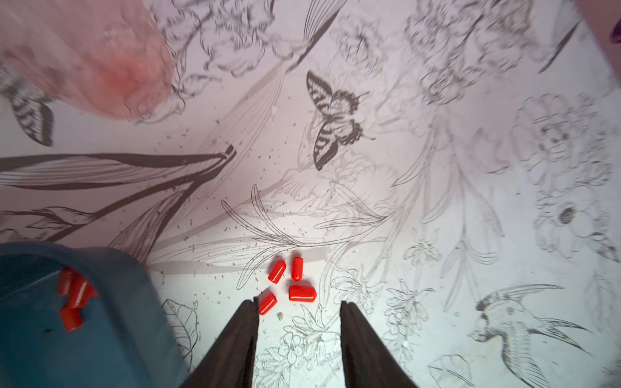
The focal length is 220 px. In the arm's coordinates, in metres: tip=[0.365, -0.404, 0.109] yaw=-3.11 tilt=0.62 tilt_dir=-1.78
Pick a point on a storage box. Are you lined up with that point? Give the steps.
Storage box: pixel (100, 335)
Where the gripper would land if lowered straight down: (281, 270)
Offset right in the picture ≈ -0.132 m
Offset up in the picture ≈ -0.040 m
Picture right, in the arm's axes = (cos(yaw), sin(yaw)) = (cos(-3.11), sin(-3.11)) = (-1.000, -0.032)
Picture up, in the arm's axes = (-sin(yaw), cos(yaw)) = (0.032, -1.000)
Move = offset right × picture right + offset up × picture up = -0.132 × (-1.000, -0.032) + (-0.040) × (0.032, -1.000) = (0.131, 0.044) m
Goal = tip + move = (0.365, -0.404) + (0.131, 0.044) = (0.496, -0.360) m
Length of the move = √(0.131² + 0.044²) = 0.138 m
Lined up (within 0.02 m)? 0.138 ≥ 0.02, so no
